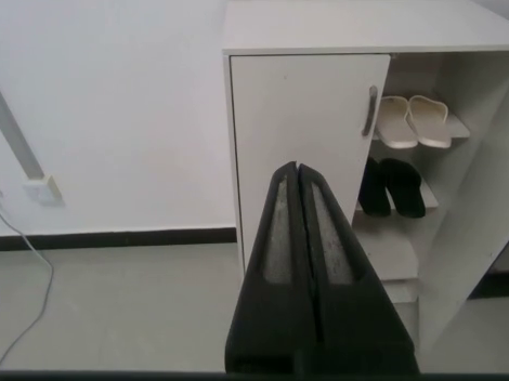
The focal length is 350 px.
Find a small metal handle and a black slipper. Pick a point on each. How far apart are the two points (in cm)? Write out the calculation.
Small metal handle: pixel (374, 89), depth ≈ 52.4 cm
Black slipper: pixel (397, 171), depth ≈ 85.3 cm
Offset in the image plane ≈ 18.7 cm
Depth offset = 85.3 − 52.4 = 32.9 cm
Straight-line distance = √(offset in the image plane² + depth offset²) = √(18.7² + 32.9²) = 37.8 cm
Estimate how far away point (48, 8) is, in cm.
66.0
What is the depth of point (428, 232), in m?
0.867
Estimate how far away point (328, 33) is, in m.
0.519
